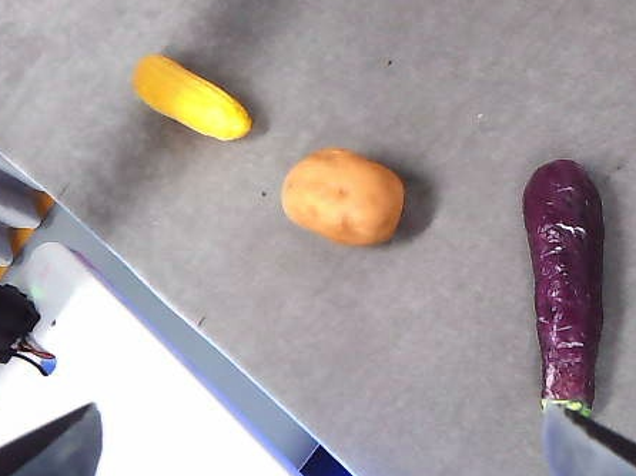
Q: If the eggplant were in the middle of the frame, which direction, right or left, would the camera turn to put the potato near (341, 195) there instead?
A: left
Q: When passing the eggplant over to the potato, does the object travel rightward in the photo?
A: no
